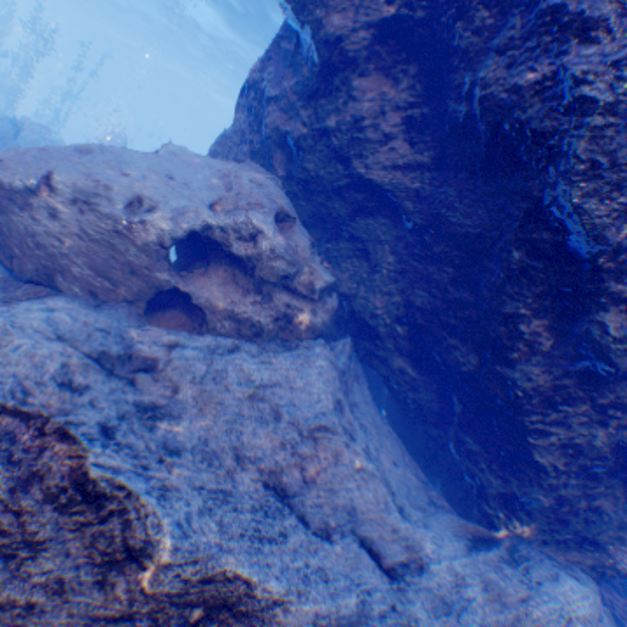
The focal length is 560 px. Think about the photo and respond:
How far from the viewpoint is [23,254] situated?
222 inches

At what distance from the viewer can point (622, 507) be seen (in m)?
5.82

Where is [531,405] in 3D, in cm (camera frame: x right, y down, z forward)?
(178, 70, 519)

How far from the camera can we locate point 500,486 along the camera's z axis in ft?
19.9

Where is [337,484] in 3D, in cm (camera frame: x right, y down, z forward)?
(16, 140, 520)

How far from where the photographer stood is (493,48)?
433 cm

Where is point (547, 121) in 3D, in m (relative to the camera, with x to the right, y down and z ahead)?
(1.58, -1.34, 3.90)

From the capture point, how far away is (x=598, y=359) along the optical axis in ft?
15.3

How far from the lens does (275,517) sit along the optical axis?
14.4ft

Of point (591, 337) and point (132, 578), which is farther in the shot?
point (591, 337)

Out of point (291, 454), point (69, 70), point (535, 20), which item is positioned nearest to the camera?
point (535, 20)

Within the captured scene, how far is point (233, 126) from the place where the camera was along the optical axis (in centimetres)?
789

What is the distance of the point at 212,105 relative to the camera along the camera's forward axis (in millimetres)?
66824

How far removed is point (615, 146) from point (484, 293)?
1726 mm

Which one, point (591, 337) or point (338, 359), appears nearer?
point (591, 337)

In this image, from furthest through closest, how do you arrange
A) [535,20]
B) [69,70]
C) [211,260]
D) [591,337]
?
[69,70], [211,260], [591,337], [535,20]

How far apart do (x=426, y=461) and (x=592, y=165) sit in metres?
4.64

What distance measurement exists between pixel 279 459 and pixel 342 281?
260cm

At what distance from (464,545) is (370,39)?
4.81 m

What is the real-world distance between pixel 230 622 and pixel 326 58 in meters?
5.00

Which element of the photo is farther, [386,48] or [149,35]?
[149,35]

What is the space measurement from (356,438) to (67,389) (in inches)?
117

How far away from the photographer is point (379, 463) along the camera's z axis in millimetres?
6138
